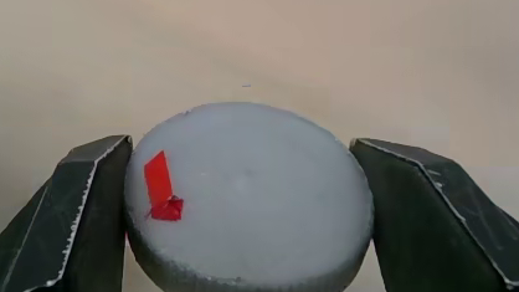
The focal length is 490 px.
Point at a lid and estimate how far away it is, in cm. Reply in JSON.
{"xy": [248, 208], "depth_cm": 8.2}
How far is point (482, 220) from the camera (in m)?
0.065
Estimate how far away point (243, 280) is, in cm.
7.4
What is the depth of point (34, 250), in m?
0.062
